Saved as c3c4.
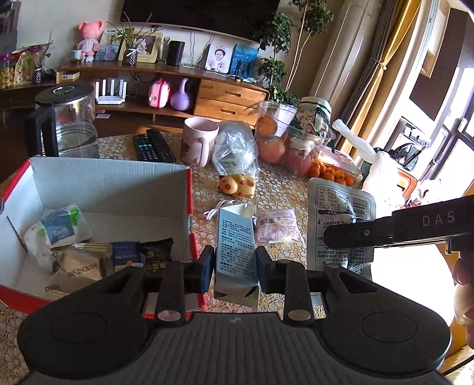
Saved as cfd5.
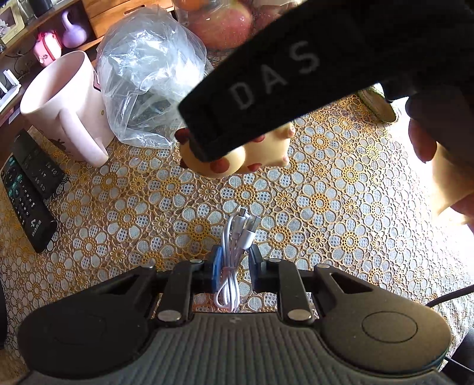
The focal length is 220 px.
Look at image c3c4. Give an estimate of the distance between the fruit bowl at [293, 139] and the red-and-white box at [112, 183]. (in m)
0.462 m

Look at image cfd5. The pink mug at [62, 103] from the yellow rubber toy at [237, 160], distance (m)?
0.149 m

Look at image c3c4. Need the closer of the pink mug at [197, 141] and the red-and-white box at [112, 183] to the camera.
the red-and-white box

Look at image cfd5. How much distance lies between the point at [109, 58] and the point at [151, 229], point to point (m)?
0.157 m

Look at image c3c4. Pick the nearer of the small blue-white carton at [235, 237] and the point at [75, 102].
the small blue-white carton at [235, 237]

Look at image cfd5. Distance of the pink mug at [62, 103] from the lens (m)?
0.126 m

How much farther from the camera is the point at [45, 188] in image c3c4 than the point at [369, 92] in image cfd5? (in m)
0.045 m

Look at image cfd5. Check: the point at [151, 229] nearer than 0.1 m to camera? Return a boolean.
false

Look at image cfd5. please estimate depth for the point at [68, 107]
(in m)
0.131 m

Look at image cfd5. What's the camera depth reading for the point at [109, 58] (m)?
0.141 m

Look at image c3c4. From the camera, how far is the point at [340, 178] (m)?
0.653 m

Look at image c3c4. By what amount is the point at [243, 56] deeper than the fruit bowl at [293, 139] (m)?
1.032 m

